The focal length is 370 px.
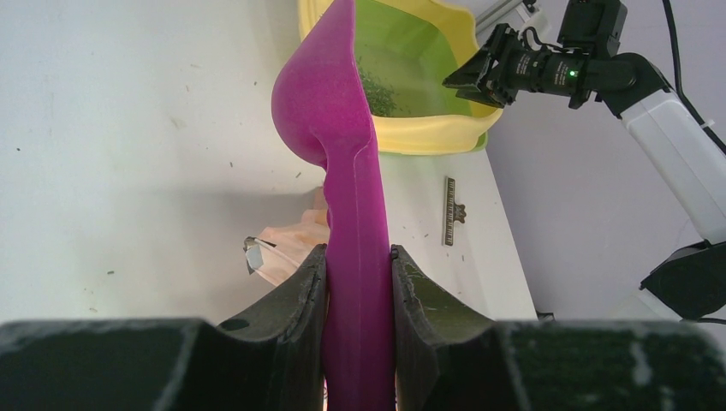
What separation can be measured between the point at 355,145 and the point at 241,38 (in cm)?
47.4

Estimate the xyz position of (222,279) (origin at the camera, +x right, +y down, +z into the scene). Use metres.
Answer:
(-0.164, 0.084, 0.422)

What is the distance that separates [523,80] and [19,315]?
2.065 feet

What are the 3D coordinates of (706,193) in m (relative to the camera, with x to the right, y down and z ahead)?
(0.376, -0.014, 0.401)

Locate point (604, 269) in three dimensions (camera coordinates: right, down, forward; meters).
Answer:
(0.513, 0.134, 0.780)

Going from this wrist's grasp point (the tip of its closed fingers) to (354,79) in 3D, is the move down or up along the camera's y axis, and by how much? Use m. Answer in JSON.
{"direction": "up", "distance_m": 0.072}

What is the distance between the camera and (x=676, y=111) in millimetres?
413

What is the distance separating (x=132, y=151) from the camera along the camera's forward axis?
1.310 feet

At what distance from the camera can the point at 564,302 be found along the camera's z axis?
0.85 meters

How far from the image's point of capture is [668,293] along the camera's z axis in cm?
41.3

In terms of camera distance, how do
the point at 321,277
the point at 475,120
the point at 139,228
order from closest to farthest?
the point at 321,277 → the point at 139,228 → the point at 475,120

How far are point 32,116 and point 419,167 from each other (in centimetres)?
55.3

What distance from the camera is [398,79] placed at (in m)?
0.72

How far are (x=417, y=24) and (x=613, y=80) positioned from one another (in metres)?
0.40

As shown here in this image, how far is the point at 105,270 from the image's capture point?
35.5 centimetres

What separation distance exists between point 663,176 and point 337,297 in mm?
478

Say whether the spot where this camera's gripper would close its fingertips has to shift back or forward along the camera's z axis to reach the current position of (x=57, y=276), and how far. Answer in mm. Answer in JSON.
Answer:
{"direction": "forward", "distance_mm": 182}

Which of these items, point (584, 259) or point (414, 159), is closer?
point (414, 159)

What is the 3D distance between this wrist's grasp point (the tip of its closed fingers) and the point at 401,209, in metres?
0.50

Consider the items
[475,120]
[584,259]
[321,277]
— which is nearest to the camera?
[321,277]

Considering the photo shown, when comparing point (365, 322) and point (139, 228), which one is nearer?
point (365, 322)

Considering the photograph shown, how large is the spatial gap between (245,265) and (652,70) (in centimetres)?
53.3

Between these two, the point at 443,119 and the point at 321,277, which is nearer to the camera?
the point at 321,277

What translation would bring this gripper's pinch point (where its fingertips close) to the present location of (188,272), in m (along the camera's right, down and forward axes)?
(-0.192, 0.055, 0.253)

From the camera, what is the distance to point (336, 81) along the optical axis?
0.513ft

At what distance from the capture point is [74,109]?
0.38 meters

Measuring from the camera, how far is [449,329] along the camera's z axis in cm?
6.7
